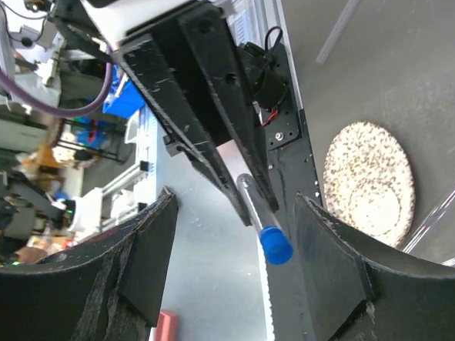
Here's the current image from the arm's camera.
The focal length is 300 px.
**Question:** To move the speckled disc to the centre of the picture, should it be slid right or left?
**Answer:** left

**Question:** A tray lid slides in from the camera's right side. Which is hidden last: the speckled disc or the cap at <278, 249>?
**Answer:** the cap

